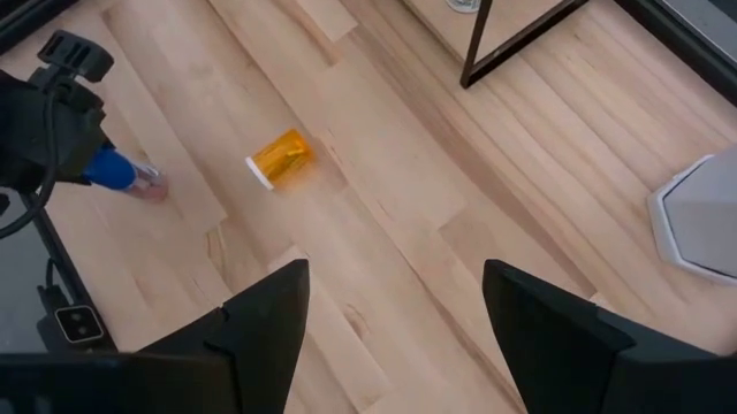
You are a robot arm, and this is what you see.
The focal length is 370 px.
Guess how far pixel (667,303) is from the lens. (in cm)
roughly 37.8 centimeters
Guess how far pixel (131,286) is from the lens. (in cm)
roughly 44.9 centimeters
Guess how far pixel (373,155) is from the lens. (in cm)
roughly 44.5 centimeters
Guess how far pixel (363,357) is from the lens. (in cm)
roughly 40.2 centimeters
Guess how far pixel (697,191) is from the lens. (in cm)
roughly 33.3 centimeters
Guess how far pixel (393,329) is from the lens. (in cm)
roughly 40.4 centimeters
